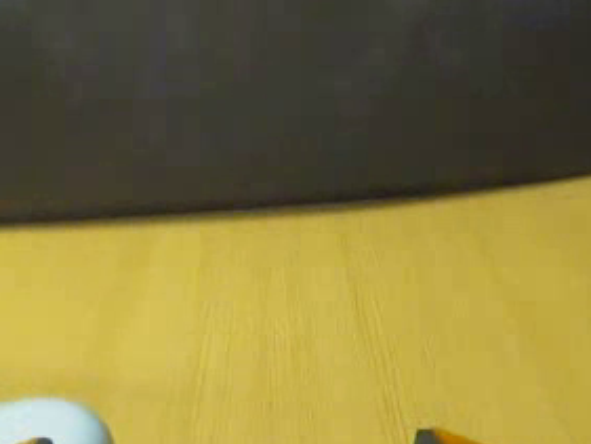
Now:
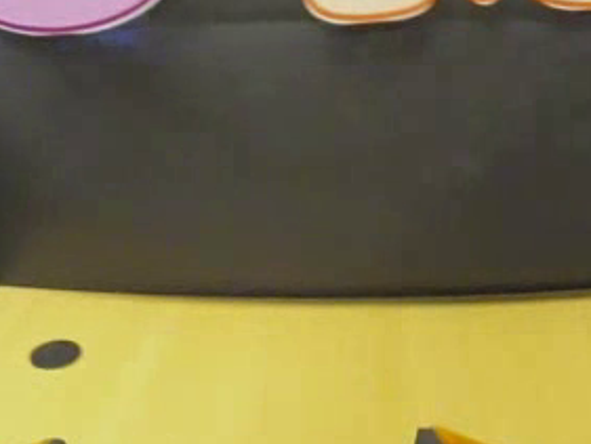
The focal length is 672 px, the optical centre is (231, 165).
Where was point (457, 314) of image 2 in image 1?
[207, 229]
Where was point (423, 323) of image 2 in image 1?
[171, 239]
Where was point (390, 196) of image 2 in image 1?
[121, 116]
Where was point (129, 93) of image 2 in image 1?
out of view
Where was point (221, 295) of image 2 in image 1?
out of view
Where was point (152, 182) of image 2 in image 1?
out of view
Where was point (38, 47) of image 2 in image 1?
out of view
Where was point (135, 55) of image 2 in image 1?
out of view
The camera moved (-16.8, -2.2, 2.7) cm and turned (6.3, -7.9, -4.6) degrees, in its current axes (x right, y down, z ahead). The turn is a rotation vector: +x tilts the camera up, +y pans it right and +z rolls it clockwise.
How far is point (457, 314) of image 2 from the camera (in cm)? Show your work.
In image 1: (207, 229)
Lens distortion: too large to triangulate
Depth by eye ≈ 63.7 cm
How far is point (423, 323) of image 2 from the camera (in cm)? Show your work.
In image 1: (171, 239)
Lens distortion: too large to triangulate
Depth by eye ≈ 63.0 cm
